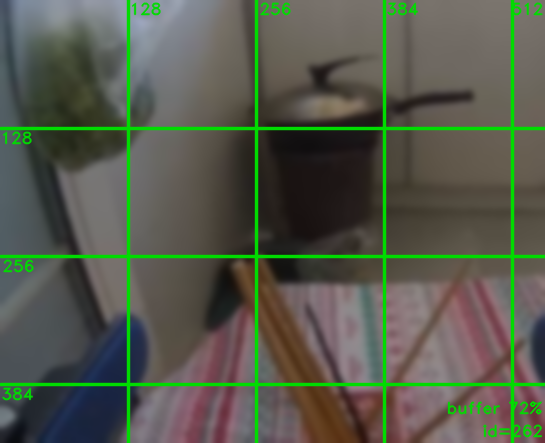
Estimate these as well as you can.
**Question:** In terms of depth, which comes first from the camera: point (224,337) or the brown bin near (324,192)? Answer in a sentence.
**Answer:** Out of point (224,337) and the brown bin near (324,192), closest to the camera is point (224,337).

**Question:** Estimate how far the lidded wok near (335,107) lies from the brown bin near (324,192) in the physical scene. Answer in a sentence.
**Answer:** Measured point to point, the brown bin near (324,192) and the lidded wok near (335,107) are 20.5 cm apart.

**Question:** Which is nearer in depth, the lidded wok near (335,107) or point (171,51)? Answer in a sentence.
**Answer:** Weighing the lidded wok near (335,107) against point (171,51) for camera distance, the nearer is point (171,51).

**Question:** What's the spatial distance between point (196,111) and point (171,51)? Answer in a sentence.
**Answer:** Point (196,111) and point (171,51) sit about 15.3 cm from each other.

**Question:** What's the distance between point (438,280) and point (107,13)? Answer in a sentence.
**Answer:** The estimated distance from point (107,13) to point (438,280) is 96.2 cm.

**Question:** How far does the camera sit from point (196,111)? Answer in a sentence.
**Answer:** From the viewpoint of this photo, point (196,111) is 92.7 cm away.

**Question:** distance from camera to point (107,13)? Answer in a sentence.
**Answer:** Along the camera's viewing axis, point (107,13) is 26.7 cm out.

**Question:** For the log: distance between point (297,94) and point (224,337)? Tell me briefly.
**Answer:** Straight-line distance, point (297,94) to point (224,337): 61.1 cm.

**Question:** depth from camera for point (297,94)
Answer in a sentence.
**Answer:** The distance from the camera to point (297,94) is 101.5 cm.

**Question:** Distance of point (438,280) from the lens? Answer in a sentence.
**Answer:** The depth of point (438,280) is 105.0 cm.

